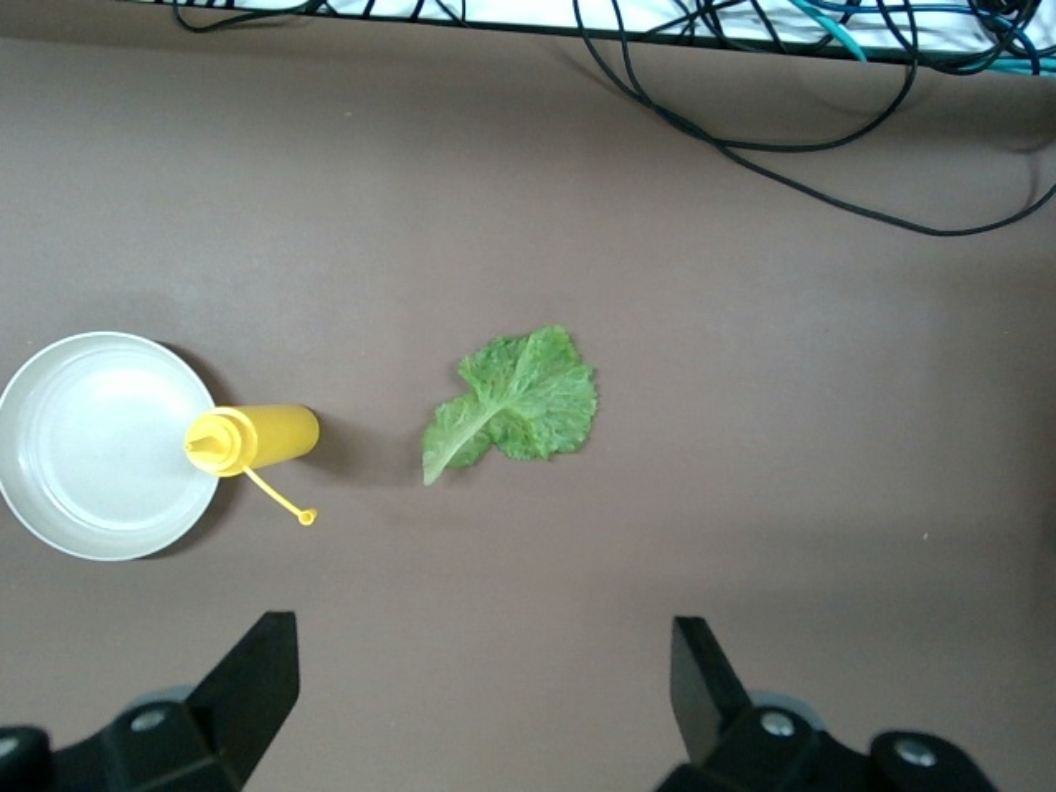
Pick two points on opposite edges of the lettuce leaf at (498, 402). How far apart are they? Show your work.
Real size ≈ 14.2 cm
Endpoints: (434, 417), (591, 382)
Size in the image = √((591 - 434)² + (417 - 382)²) = 161 px
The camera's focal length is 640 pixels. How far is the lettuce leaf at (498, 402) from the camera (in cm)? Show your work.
Depth = focal length · real size / size in the image = 640 · 14.2 / 161 = 56.4 cm
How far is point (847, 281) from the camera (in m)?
0.571
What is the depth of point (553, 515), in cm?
57.5
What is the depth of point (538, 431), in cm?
55.5
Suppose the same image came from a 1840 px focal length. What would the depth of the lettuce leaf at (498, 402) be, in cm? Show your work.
Depth = focal length · real size / size in the image = 1840 · 14.2 / 161 = 162.3 cm
